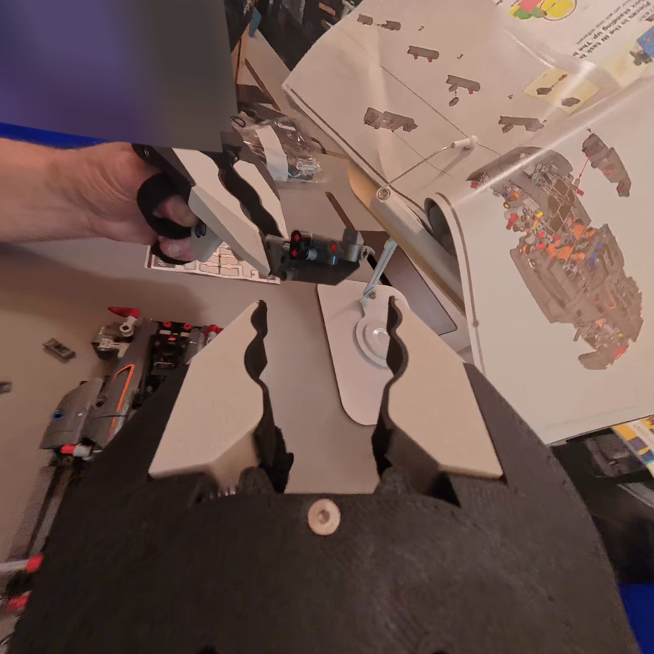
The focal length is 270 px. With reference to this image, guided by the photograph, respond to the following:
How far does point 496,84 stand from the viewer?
0.256 m

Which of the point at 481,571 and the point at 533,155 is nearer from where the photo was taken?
the point at 481,571

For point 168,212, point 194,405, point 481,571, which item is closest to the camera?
point 481,571

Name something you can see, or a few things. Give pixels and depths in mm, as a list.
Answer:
- instruction booklet (442,88): 268 mm

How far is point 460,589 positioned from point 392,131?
336 millimetres

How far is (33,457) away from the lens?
200 mm

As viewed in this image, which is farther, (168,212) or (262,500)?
(168,212)

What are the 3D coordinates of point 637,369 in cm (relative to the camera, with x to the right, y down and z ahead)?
(23.4, 3.2, 20.7)

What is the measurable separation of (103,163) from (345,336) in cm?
28.8

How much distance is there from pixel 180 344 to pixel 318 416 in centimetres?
15.9

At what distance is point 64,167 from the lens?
20.3 centimetres

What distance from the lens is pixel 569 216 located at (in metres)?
0.200

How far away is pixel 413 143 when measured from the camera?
0.269 meters

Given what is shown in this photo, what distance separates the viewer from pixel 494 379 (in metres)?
0.206

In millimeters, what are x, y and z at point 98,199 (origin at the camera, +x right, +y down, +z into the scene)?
(-171, -95, 205)

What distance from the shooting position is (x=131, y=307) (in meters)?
0.287

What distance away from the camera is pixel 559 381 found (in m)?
0.209

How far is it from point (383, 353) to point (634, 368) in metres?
0.229
